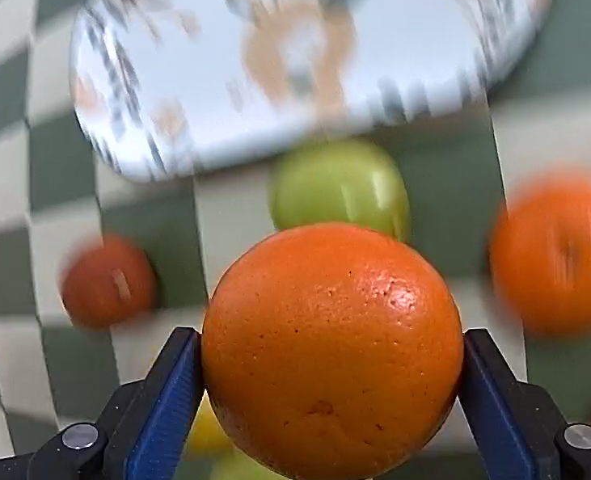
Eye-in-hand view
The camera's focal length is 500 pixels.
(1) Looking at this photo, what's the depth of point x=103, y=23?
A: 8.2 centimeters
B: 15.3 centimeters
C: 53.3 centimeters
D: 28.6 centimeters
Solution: D
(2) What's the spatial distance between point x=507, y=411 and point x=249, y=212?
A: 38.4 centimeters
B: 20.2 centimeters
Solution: B
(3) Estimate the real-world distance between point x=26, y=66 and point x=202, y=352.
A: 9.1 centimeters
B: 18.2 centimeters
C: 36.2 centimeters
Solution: C
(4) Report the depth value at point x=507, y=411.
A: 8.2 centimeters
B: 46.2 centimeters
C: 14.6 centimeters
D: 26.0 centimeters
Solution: A
